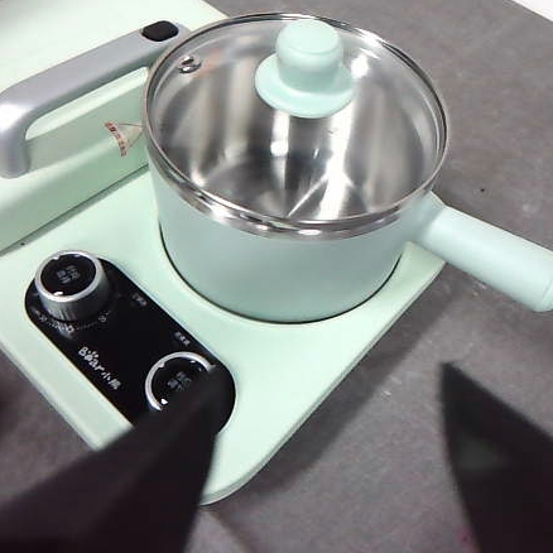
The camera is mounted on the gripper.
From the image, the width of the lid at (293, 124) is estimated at 102 mm.
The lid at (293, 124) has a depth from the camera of 278 mm.
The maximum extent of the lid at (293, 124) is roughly 150 mm.
